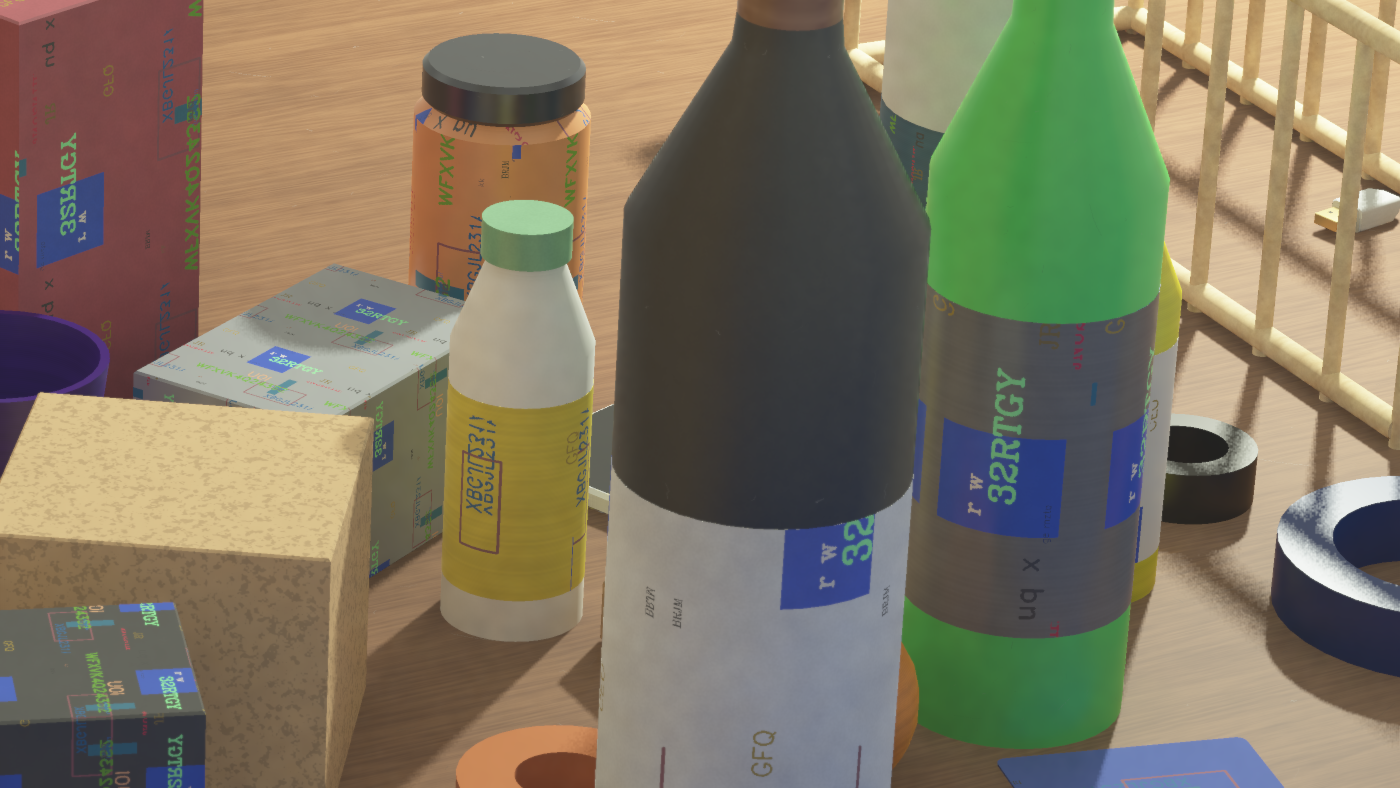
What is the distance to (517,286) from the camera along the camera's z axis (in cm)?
181.1

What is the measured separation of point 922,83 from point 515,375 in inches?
7.16

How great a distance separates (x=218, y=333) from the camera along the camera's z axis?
6.233 feet

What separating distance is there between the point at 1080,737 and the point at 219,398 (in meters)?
0.307

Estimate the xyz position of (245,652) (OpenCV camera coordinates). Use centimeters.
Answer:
(-13.8, 7.9, 169.4)

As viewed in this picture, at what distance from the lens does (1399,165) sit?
7.411 ft

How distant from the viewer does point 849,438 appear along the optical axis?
1.576m

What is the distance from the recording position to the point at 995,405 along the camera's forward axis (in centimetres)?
175.4

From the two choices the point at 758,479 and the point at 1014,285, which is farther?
the point at 1014,285

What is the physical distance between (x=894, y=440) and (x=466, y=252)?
1.357 ft

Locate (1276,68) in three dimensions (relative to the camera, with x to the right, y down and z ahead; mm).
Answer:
(247, -140, 2389)

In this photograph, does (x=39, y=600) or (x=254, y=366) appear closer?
(x=39, y=600)

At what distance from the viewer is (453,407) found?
183.2 cm

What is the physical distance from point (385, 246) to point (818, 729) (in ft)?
1.932

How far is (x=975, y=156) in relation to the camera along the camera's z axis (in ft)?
5.692

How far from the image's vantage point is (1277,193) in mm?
2076

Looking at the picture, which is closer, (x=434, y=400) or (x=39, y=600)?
(x=39, y=600)
